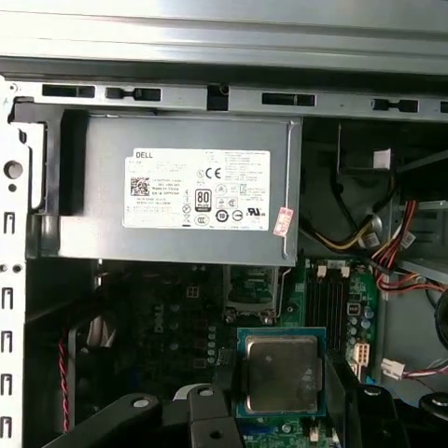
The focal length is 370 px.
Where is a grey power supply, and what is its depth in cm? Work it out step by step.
Location: (188, 200)
Opposite edges: (84, 184), (298, 192)
Apparent span = √((298 − 84)² + (192 − 184)²) = 214 px
Real span ≈ 11.5 cm
Distance from the camera = focal length × real span ÷ apparent span = 370 × 11.5 ÷ 214 = 19.9 cm
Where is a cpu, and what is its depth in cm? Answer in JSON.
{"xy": [282, 374], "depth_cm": 15.3}
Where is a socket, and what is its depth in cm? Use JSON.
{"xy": [252, 287], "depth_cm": 34.2}
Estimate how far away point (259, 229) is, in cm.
19.9
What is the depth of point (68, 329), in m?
0.203
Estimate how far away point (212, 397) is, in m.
0.105
